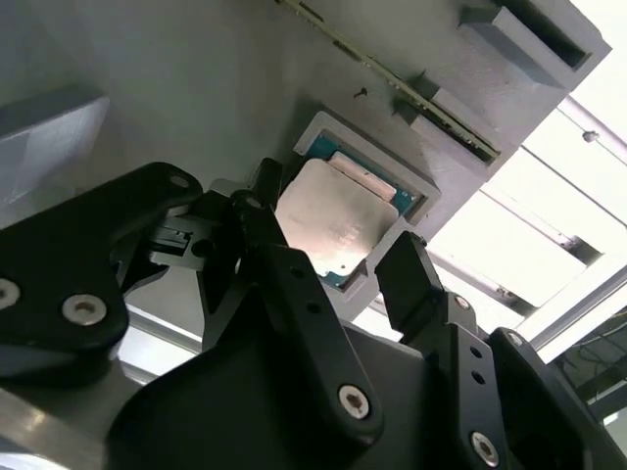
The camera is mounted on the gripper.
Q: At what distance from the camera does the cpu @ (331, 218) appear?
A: 151 millimeters or so.
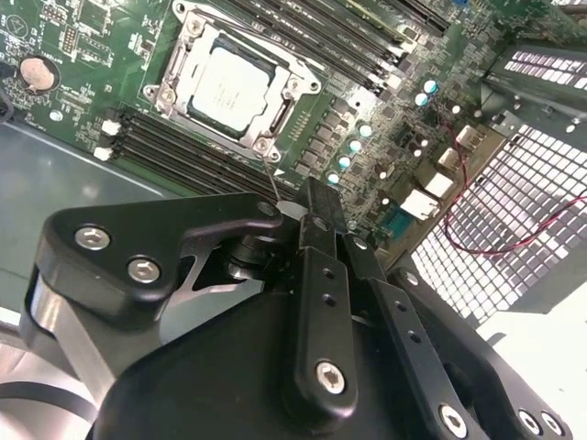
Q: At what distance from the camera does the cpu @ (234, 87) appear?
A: 237 millimeters or so.
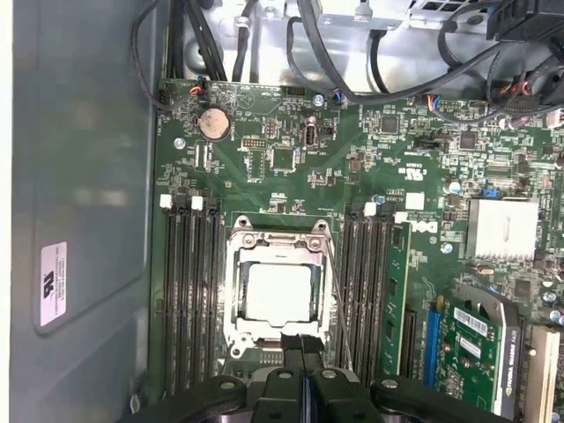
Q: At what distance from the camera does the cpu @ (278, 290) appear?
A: 247 millimeters or so.
